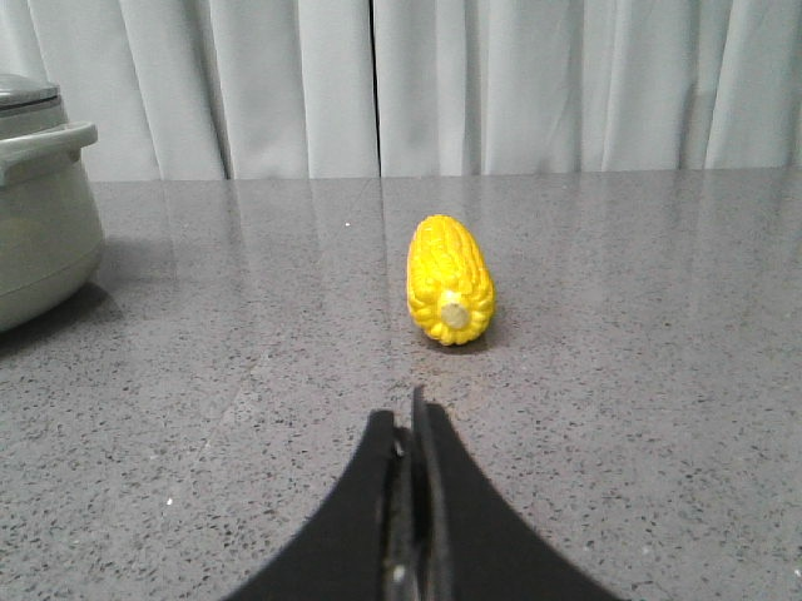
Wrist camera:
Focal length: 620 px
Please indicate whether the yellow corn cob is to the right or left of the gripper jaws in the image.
Right.
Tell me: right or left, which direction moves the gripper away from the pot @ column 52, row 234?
Right.
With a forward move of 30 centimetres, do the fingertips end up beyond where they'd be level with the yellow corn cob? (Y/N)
Y.
